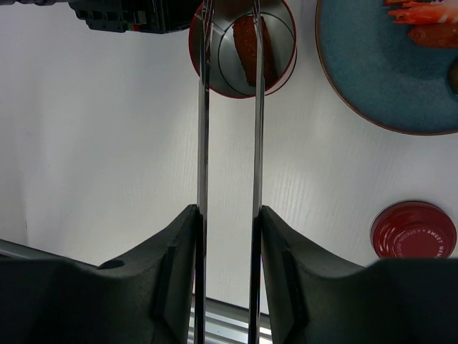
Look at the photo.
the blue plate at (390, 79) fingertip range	231 mm.
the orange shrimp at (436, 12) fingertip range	262 mm.
